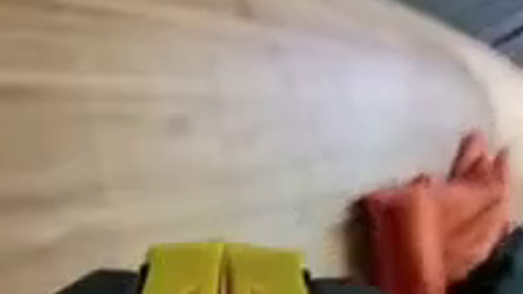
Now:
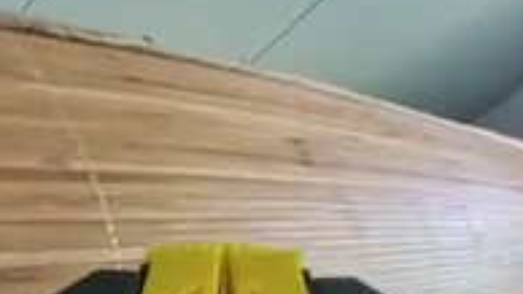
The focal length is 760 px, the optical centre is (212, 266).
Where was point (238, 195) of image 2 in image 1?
[190, 39]
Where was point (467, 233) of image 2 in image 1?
[379, 100]
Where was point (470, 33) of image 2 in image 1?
out of view
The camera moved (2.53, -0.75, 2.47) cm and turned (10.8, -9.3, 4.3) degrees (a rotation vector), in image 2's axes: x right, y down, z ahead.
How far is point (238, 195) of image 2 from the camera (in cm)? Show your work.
Match in image 1: (190, 39)
Lens distortion: small
With the camera's turn undone = (190, 39) rotated by (-10.8, 9.3, -4.3) degrees = (301, 185)
Disparity in x = 301 - 238 = 63 px
Pixels from centre = 301 - 212 = 89 px
Depth = (focal length * move right - pixels from centre * move ahead) / disparity = (760 * 2.53 - 89 * 2.47) / 63 = (1922.8 - 219.83) / 63 = 1702.97 / 63 = 27.0 cm
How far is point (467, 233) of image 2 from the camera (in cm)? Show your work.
Match in image 1: (379, 100)
Lens distortion: too large to triangulate
Depth by eye ≈ 41.3 cm
